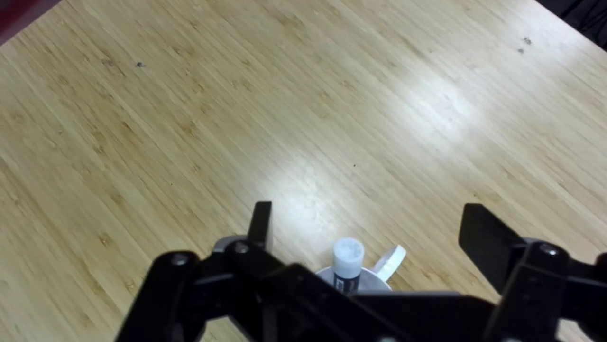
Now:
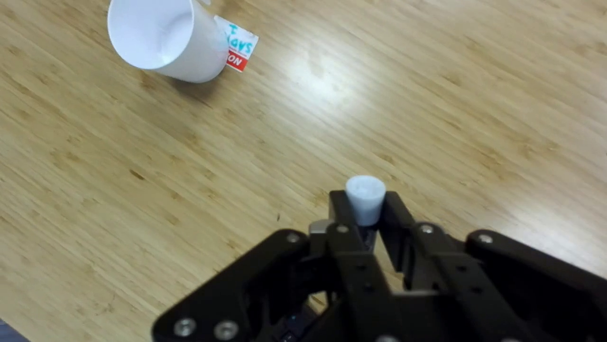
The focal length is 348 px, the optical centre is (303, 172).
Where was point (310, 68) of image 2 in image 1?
out of view
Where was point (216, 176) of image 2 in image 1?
out of view
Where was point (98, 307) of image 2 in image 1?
out of view
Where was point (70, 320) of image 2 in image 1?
out of view
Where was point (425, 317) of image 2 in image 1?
on the gripper
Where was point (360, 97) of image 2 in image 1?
out of view
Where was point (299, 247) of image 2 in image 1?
on the gripper
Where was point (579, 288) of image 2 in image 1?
on the gripper
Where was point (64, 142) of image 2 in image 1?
out of view
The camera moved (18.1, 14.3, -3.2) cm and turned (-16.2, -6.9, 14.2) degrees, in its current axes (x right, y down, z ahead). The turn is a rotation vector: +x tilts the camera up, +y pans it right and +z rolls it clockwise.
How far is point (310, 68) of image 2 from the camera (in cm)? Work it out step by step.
In image 1: out of view, so can't triangulate
Estimated depth: about 33.0 cm
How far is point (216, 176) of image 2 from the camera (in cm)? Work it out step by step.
In image 1: out of view, so can't triangulate
Estimated depth: about 35.4 cm
